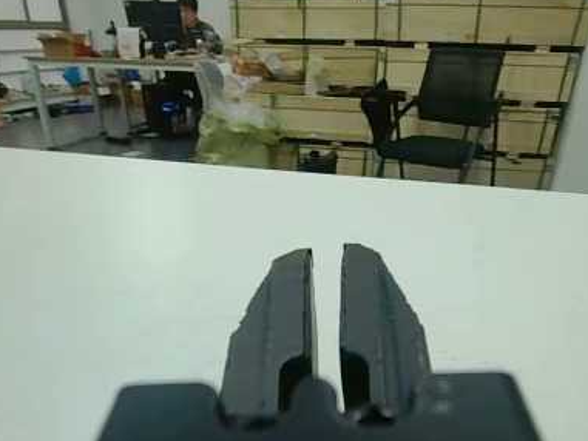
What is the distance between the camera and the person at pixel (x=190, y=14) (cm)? It's roughly 352.2cm from the lens.
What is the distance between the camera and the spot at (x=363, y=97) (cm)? It's roughly 241.8cm from the lens.
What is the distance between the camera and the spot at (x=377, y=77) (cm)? It's roughly 268.7cm from the lens.
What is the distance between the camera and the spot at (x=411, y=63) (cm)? It's roughly 258.7cm from the lens.
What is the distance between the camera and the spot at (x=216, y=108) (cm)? It's roughly 254.6cm from the lens.
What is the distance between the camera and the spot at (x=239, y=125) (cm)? It's roughly 246.7cm from the lens.
